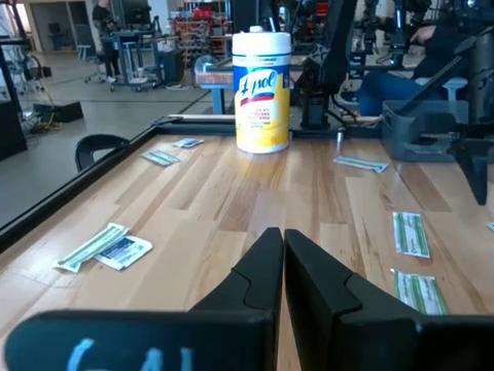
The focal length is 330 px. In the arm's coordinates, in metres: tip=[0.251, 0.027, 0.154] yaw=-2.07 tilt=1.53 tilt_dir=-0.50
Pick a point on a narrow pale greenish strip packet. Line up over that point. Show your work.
Narrow pale greenish strip packet: pixel (417, 290)
Where the gripper would land: below the image
Offset right in the image ≈ 0.138 m
Offset up in the image ≈ 0.162 m
Image right, in the arm's axes = (cos(yaw), sin(yaw)) = (cos(-2.07), sin(-2.07)) = (-0.479, -0.878)
Image up, in the arm's axes = (-sin(yaw), cos(yaw)) = (0.878, -0.479)
Move = offset right × image right + offset up × image up = 0.138 × (-0.479, -0.878) + 0.162 × (0.878, -0.479) = (0.076, -0.199) m
New position = tip + move = (0.251, 0.027) + (0.076, -0.199) = (0.327, -0.172) m
Length of the move = √(0.076² + (-0.199)²) = 0.213 m
Lined up before moving (within 0.02 m)? 0.213 ≥ 0.02, so no
